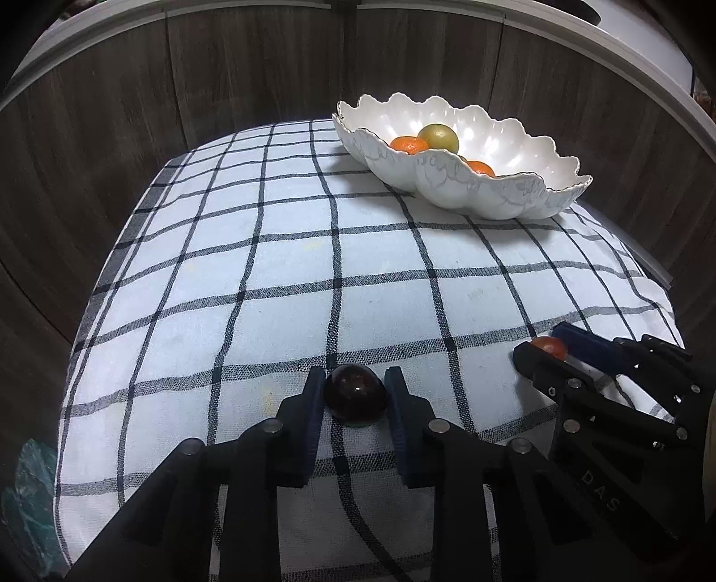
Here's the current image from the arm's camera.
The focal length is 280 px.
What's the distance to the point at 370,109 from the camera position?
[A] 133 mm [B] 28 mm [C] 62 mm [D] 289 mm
D
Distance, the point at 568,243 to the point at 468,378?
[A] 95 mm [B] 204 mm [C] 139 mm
B
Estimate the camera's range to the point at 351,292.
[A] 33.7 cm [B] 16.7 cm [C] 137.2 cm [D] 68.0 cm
B
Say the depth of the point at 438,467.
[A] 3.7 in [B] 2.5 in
B
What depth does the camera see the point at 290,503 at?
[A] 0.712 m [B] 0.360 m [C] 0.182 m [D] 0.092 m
D
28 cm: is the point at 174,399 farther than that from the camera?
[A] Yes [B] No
B
